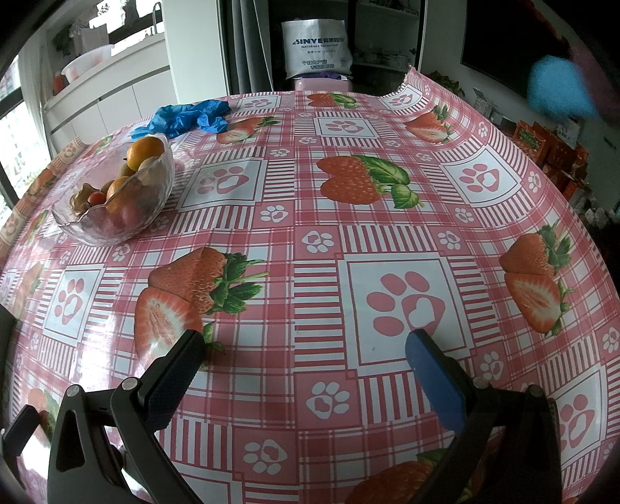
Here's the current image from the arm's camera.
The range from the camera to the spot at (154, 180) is 14.7 centimetres.
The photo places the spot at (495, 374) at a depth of 9.5 centimetres.
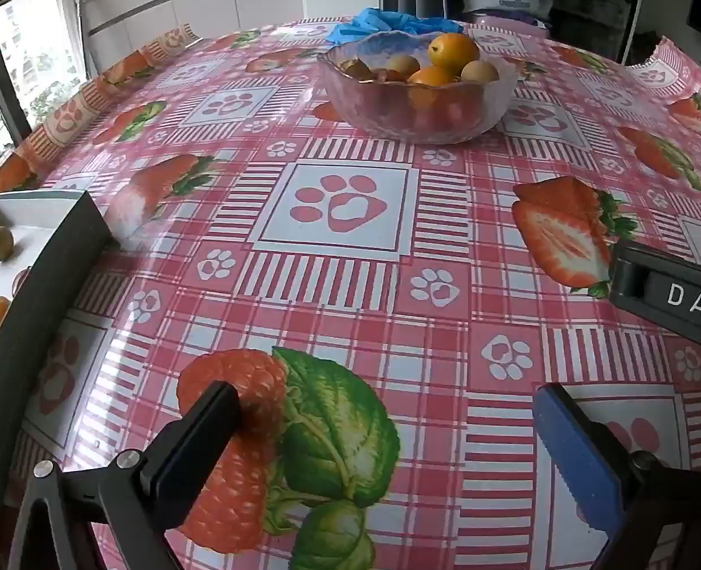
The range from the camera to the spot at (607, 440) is 6.3 centimetres.
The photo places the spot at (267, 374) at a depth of 12.4 centimetres.
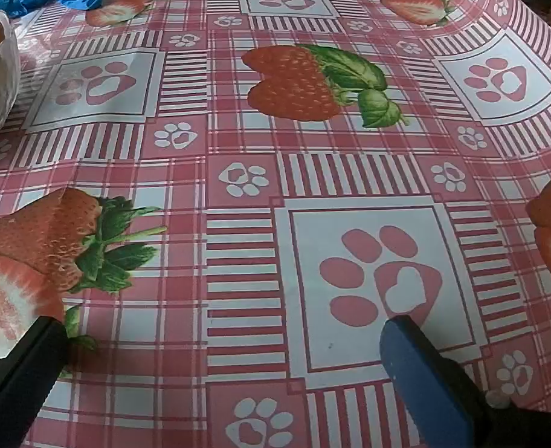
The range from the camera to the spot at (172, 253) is 12.9 centimetres.
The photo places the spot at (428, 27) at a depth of 25.4 centimetres.
